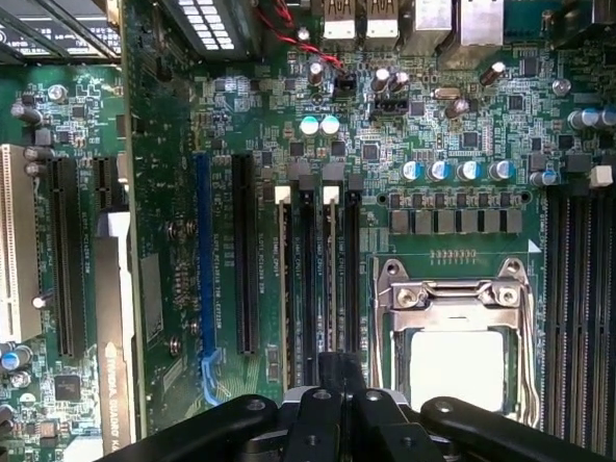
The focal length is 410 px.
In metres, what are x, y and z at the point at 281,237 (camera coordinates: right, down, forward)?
(-0.011, 0.003, 0.174)

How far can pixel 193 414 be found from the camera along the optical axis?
0.543 ft

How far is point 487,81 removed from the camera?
0.184 m

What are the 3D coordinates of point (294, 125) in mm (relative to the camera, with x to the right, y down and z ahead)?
(-6, -48, 188)

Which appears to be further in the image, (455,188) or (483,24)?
(455,188)

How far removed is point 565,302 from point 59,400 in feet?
0.801

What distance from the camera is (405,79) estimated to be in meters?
0.175

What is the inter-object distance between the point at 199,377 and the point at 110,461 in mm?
102

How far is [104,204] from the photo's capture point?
0.182 meters

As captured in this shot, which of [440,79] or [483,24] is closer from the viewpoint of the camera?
[483,24]

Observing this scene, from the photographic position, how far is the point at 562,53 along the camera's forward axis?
188 mm

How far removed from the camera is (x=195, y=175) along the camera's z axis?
177 millimetres

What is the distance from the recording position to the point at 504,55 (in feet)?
0.613

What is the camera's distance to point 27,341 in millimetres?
190

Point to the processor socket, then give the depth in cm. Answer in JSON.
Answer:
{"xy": [457, 344], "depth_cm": 18.5}

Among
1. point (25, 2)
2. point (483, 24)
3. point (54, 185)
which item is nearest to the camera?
point (25, 2)

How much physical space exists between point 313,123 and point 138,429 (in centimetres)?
13.3

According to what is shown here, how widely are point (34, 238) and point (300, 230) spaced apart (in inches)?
4.77
